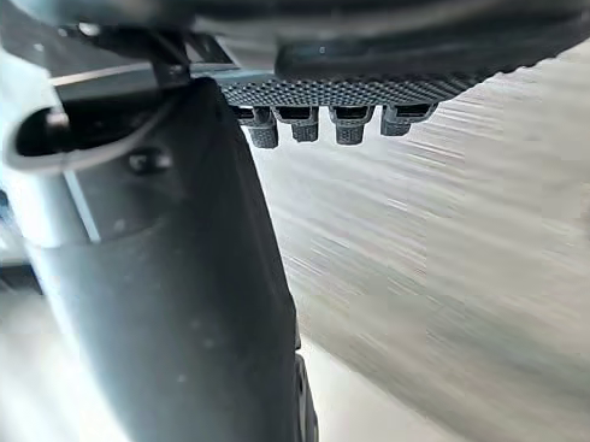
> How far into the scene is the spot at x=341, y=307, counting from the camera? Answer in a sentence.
The spot at x=341, y=307 sits 31.6 in from the camera.
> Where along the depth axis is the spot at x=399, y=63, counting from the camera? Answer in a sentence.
The distance from the camera to the spot at x=399, y=63 comes out to 2.3 in.
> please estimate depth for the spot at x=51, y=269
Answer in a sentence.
The spot at x=51, y=269 appears at a camera distance of 2.0 in.
